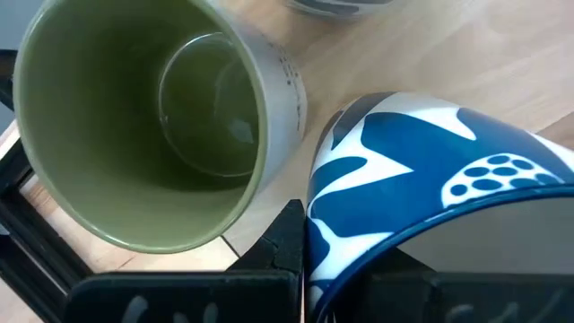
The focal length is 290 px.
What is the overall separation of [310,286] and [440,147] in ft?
0.155

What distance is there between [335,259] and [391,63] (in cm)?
12.7

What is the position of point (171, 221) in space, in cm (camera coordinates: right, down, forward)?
(-5.0, 2.4, 12.4)

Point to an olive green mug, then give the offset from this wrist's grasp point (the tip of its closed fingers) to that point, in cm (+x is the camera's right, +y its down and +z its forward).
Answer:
(153, 117), offset (-8.8, -4.6, 5.8)

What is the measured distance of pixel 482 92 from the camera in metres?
0.152

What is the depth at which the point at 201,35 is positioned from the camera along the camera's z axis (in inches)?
6.34

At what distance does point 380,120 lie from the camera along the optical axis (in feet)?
0.319

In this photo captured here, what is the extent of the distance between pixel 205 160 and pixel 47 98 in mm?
87

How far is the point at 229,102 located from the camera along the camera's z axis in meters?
0.173

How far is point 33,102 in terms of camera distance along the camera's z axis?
10.3 centimetres

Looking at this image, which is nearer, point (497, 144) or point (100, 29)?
point (497, 144)

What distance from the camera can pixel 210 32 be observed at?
0.527ft

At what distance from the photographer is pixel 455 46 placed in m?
0.148

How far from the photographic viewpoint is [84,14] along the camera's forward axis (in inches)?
3.92

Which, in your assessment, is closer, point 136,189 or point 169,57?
point 136,189

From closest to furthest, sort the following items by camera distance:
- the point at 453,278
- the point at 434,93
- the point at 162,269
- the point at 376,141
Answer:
1. the point at 453,278
2. the point at 376,141
3. the point at 434,93
4. the point at 162,269

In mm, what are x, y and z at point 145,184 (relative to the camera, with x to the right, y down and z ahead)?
(-70, 10, 142)

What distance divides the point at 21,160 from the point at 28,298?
0.147 metres
